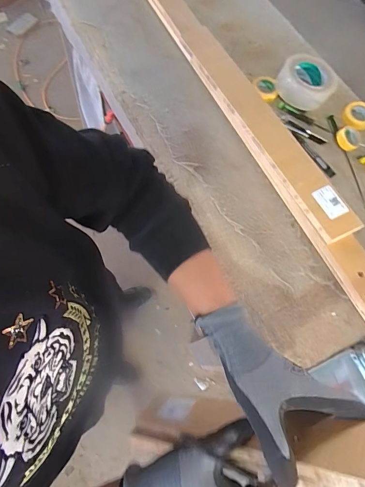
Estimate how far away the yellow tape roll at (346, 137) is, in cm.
70.7
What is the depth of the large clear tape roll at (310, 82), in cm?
74.6
